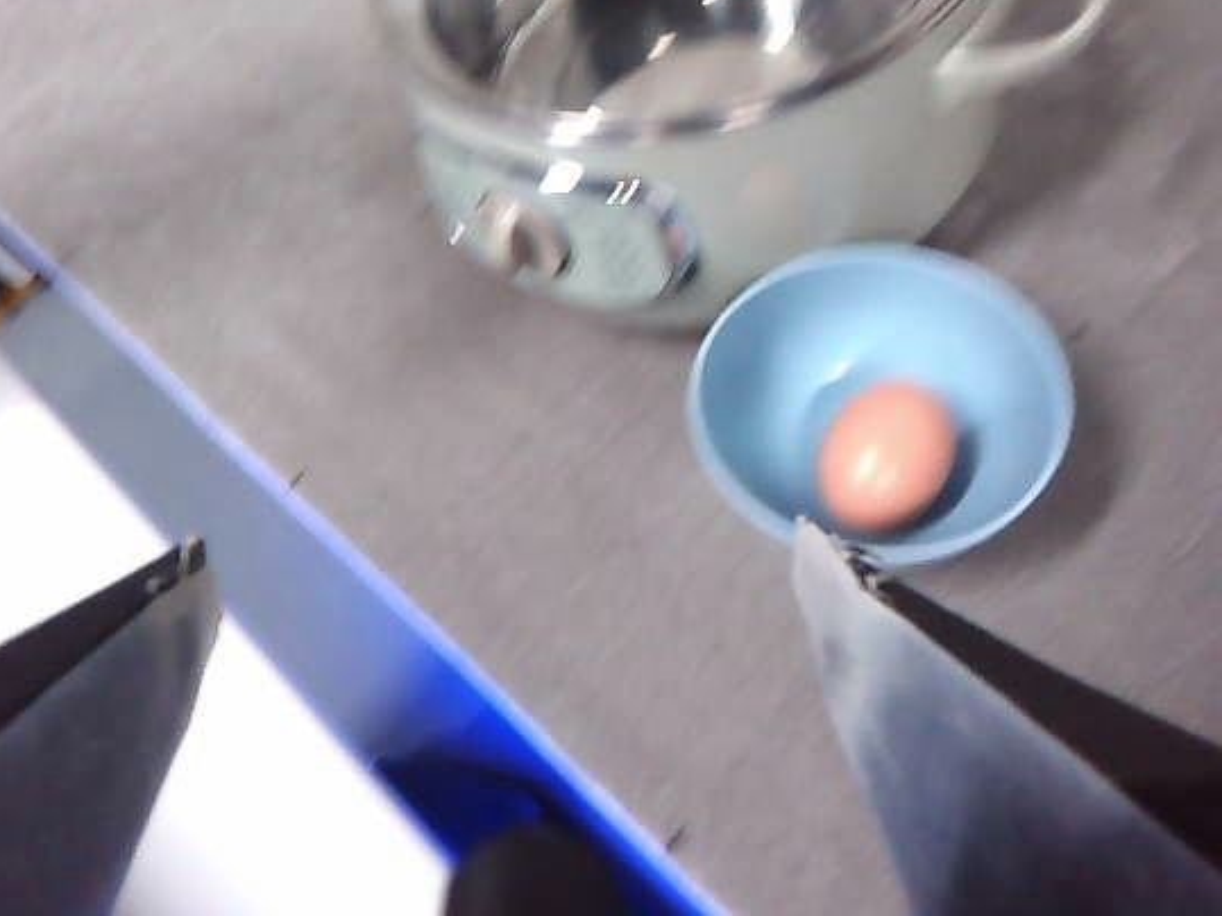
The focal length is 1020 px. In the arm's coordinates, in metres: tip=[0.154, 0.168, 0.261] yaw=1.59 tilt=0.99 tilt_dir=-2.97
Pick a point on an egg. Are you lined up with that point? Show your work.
Egg: pixel (887, 456)
Going straight down, the gripper lands at: (679, 877)
Gap right in the picture: about 0.086 m
Gap up in the picture: about 0.121 m
Picture right, in the arm's axes = (cos(yaw), sin(yaw)) = (cos(1.59), sin(1.59)) = (-0.019, 1.000)
Picture up, in the arm's axes = (-sin(yaw), cos(yaw)) = (-1.000, -0.019)
Move = gap right * picture right + gap up * picture up = 0.086 * (-0.019, 1.000) + 0.121 * (-1.000, -0.019) = (-0.123, 0.084) m
Target = tip + move = (0.154, 0.168) + (-0.123, 0.084) = (0.031, 0.252) m
Distance to move = sqrt((-0.123)^2 + 0.084^2) = 0.149 m
Lined up (within 0.02 m)? 0.149 >= 0.02, so no
